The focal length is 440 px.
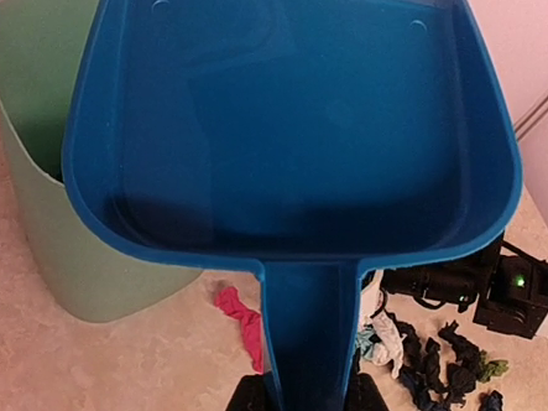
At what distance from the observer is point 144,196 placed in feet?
0.380

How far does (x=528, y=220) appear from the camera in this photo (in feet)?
2.667

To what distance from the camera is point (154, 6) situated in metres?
0.128

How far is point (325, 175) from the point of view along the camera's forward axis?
12.2 centimetres

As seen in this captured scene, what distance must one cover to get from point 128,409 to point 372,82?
1.253 ft

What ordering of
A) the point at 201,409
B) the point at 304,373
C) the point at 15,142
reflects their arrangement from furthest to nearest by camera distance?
the point at 201,409, the point at 15,142, the point at 304,373

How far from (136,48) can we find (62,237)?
171 mm

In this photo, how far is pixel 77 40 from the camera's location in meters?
0.334

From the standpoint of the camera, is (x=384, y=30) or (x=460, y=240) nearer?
(x=460, y=240)

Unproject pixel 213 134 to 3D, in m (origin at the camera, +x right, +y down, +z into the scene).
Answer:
(-0.017, -0.020, 0.121)

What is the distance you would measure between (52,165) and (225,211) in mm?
383

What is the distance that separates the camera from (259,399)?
0.082 metres

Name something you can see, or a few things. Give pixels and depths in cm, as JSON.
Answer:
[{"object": "blue dustpan", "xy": [292, 115], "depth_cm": 12.5}]

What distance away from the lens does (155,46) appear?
125mm

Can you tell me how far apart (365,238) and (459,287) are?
1.154 feet

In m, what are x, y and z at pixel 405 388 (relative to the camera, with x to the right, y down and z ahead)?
(0.159, 0.229, 0.495)

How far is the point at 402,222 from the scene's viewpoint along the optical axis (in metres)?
0.121

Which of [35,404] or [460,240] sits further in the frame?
[35,404]
